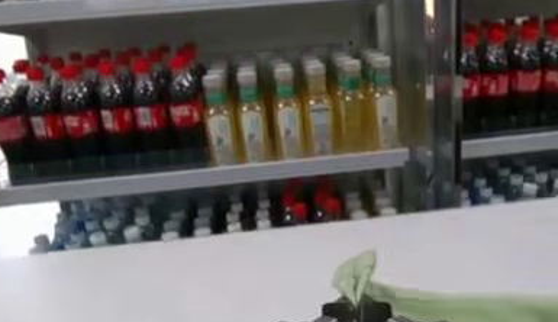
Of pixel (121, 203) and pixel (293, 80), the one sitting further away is pixel (121, 203).
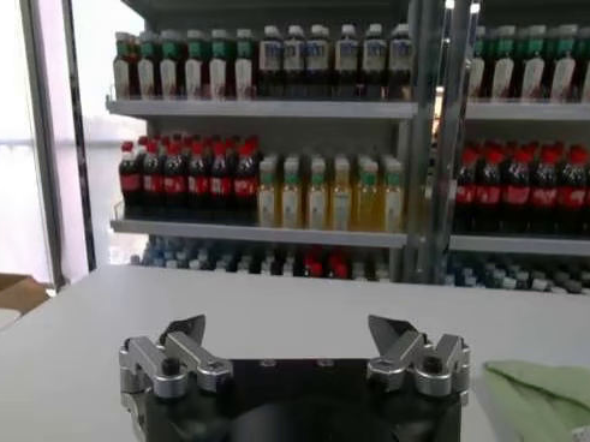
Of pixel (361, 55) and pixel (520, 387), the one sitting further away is pixel (361, 55).
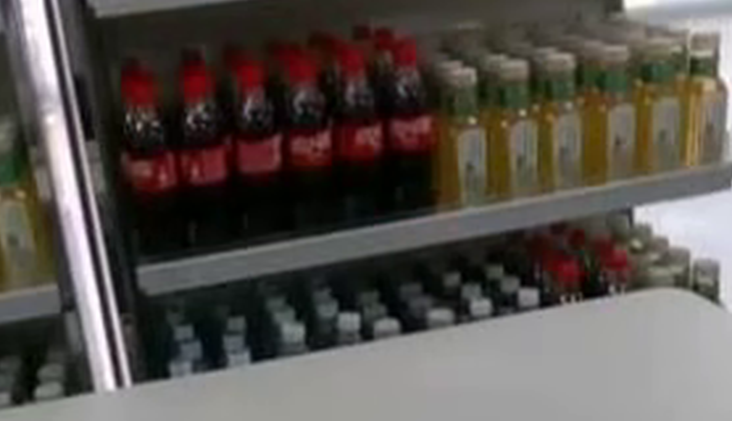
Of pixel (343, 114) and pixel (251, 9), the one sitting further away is pixel (251, 9).
